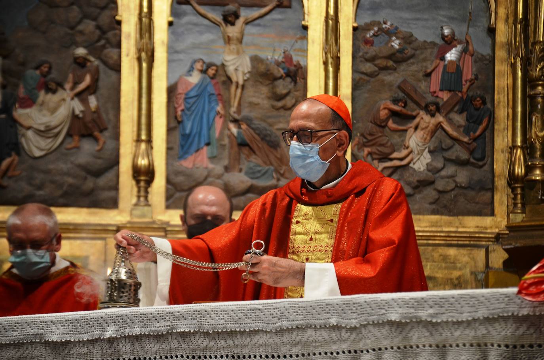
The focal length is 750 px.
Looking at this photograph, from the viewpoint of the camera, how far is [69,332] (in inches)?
112

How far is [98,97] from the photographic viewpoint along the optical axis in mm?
7477

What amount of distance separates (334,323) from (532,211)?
15.4 feet

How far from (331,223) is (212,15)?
4.12 m

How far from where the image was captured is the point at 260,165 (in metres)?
7.42

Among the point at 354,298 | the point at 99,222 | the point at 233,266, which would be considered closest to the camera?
the point at 354,298

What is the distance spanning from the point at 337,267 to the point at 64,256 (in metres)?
4.21

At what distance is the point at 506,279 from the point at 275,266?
14.1 feet

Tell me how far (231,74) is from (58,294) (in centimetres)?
327

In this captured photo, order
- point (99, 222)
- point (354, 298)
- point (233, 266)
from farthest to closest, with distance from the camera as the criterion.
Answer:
point (99, 222) > point (233, 266) > point (354, 298)

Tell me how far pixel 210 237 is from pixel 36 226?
1.78m

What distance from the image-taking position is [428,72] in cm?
761

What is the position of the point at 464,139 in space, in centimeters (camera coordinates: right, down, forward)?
(192, -41, 752)

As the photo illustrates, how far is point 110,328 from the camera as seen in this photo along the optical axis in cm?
279

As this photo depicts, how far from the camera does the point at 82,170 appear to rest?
732cm

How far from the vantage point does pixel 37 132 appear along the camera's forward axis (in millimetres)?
7324

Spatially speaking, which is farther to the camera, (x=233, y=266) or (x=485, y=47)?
(x=485, y=47)

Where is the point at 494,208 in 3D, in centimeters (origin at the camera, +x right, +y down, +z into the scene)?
(218, 28, 740)

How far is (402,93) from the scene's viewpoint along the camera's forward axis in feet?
24.9

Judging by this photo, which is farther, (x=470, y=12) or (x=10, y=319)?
(x=470, y=12)

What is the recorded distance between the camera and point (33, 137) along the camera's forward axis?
7.31m

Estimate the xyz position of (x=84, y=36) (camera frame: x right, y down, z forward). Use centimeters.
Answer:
(-186, -143, 752)
